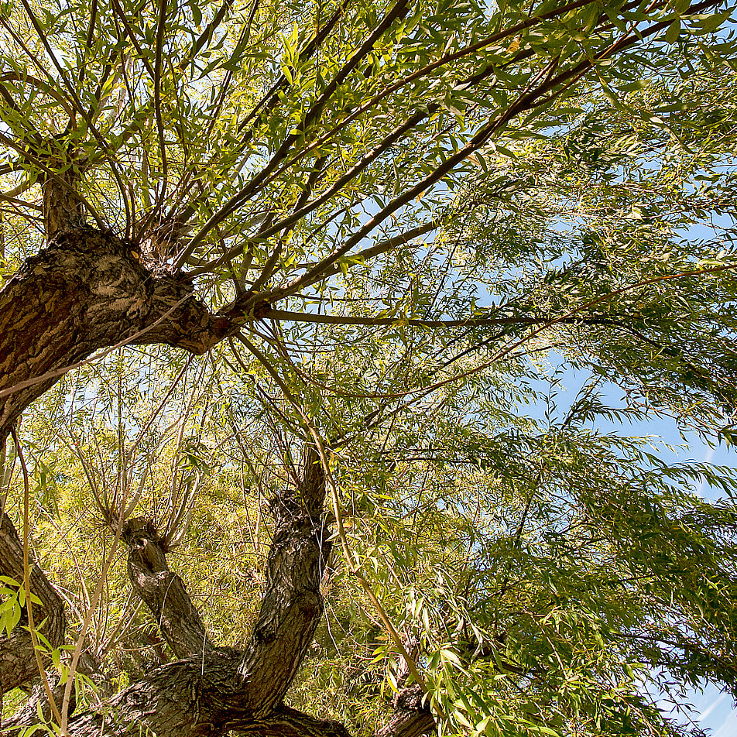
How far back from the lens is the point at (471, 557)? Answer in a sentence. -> It's 187 centimetres away.
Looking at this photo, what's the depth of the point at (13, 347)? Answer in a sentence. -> I'd estimate 110 centimetres.
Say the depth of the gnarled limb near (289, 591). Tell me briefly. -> About 185 centimetres from the camera.
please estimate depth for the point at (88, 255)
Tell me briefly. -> Maybe 116 centimetres.
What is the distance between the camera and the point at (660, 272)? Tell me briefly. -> Maybe 154 centimetres.
